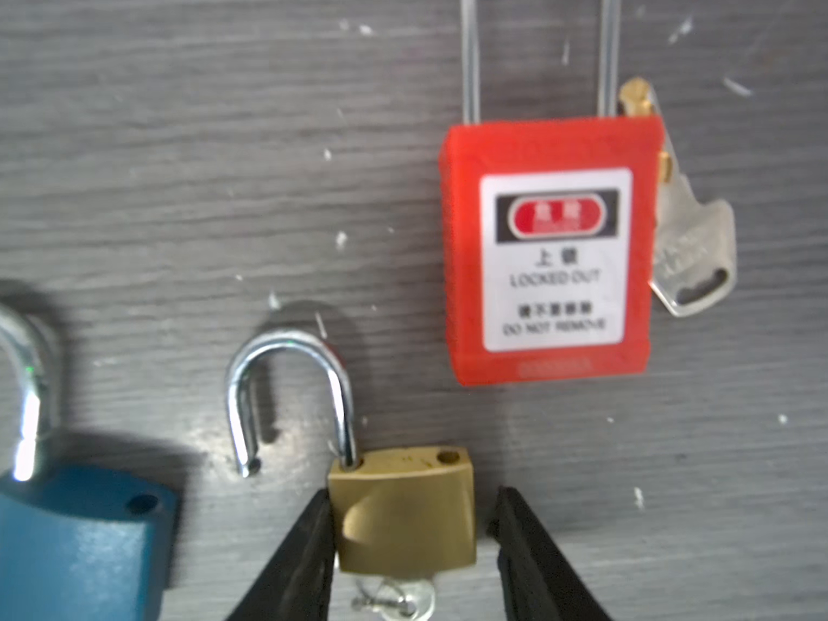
**If the image is cropped to the columns between its right edge and the red padlock at (549, 188)'s center, is the metal key at (694, 251)'s center inside the crop?**
Yes.

**If the photo were rotated 180 degrees, would the red padlock at (549, 188) be to the right or left of the metal key at (694, 251)?**
Right.

